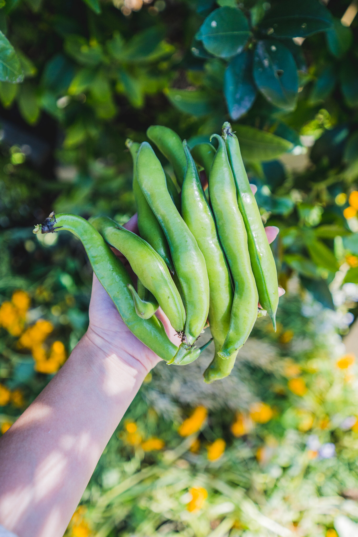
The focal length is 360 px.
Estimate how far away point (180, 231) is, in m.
0.279
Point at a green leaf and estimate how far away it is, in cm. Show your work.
Position in the image: (276, 74)
Opposite edges: (265, 39), (287, 110)
Size in pixels = sqrt((287 - 265)^2 + (110 - 39)^2) = 74 px
Physical size ≈ 6.8 cm
Distance from the camera = focal length * physical size / size in pixels = 360 * 6.8 / 74 = 33.1 cm
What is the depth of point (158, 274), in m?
0.270
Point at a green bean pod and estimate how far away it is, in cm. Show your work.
Position in the image: (213, 265)
Opposite edges: (186, 143), (226, 375)
Size in pixels = sqrt((226 - 186)^2 + (375 - 143)^2) = 235 px
Physical size ≈ 19.1 cm
Distance from the camera = focal length * physical size / size in pixels = 360 * 19.1 / 235 = 29.3 cm
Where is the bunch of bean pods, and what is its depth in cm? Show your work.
Position in the image: (186, 250)
Opposite edges: (160, 126), (212, 379)
Size in pixels = sqrt((212 - 160)^2 + (379 - 126)^2) = 258 px
Physical size ≈ 20.9 cm
Distance from the camera = focal length * physical size / size in pixels = 360 * 20.9 / 258 = 29.2 cm
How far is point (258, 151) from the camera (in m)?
0.353
